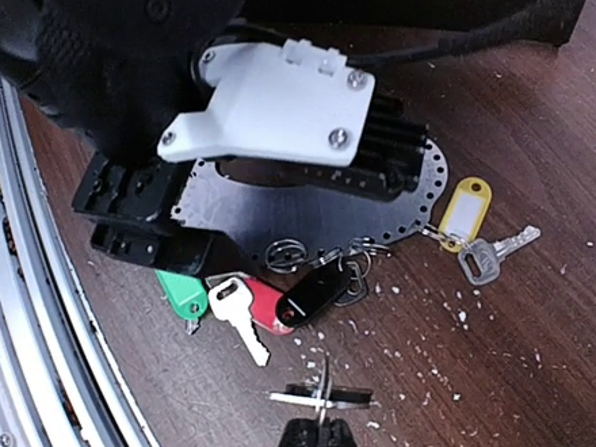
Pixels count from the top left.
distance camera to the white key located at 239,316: 26.0 centimeters
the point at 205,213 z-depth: 28.5 centimeters
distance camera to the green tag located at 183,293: 26.6 centimeters
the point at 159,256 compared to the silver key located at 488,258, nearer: The point at 159,256
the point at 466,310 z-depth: 23.8 centimeters
